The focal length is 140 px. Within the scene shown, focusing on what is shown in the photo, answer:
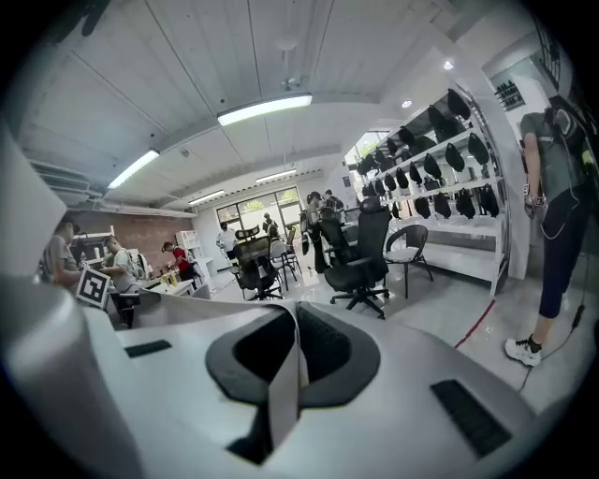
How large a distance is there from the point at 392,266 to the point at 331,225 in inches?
51.92

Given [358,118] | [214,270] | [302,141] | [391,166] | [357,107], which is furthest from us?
[214,270]

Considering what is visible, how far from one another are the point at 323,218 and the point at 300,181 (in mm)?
3593

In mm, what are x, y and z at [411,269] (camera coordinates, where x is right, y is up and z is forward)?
(1607, -518, 1670)

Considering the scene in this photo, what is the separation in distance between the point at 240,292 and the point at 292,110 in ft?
11.661

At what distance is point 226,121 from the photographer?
52.40 inches

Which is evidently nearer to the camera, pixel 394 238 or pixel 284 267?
pixel 394 238

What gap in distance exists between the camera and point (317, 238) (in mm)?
2508

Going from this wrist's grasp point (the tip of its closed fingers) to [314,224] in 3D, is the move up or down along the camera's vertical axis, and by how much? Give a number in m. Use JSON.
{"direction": "up", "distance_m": 0.202}

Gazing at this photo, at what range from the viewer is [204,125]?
4.855ft

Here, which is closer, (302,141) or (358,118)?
(358,118)

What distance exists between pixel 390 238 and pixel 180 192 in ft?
16.342

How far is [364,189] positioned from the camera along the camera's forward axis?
2.352 meters

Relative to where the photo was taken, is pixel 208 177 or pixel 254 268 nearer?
pixel 254 268

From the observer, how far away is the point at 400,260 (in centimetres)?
124.8

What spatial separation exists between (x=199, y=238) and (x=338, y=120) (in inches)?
223.31

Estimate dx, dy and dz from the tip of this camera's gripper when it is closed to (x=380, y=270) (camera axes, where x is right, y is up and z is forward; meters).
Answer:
(0.719, -0.271, 1.003)

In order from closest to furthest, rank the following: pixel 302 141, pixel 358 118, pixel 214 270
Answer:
pixel 358 118 < pixel 302 141 < pixel 214 270

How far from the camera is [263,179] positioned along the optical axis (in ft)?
12.274

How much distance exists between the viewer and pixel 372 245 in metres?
1.272

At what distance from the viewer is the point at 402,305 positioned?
115.2 centimetres

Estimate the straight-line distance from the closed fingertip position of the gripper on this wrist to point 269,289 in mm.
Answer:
2263

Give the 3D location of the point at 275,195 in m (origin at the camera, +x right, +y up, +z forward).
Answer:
(-0.812, 1.333, 4.862)

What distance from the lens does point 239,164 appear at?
3.159 meters

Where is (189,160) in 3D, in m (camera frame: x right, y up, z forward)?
(-2.182, 1.467, 2.224)

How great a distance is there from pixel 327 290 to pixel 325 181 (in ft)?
13.535

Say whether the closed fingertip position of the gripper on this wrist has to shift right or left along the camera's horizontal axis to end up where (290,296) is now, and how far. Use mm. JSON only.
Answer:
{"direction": "left", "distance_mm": 117}
